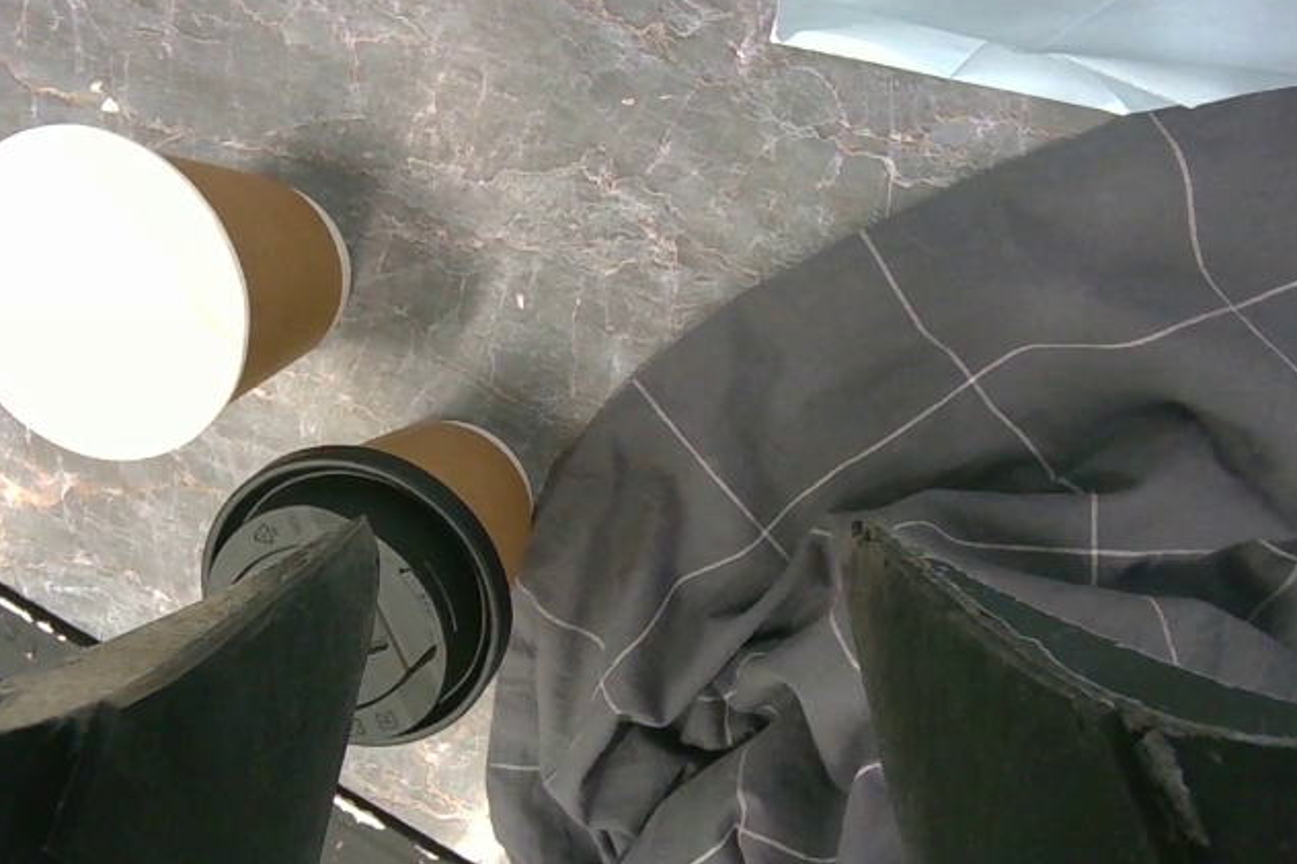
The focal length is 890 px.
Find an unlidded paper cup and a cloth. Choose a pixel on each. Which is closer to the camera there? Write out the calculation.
Unlidded paper cup: at (146, 271), depth ≈ 22.7 cm
Cloth: at (1072, 376), depth ≈ 27.6 cm
Compare the depths: 22.7 < 27.6
Answer: unlidded paper cup
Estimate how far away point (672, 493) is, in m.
0.313
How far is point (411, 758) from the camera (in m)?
0.372
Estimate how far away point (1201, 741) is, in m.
0.060
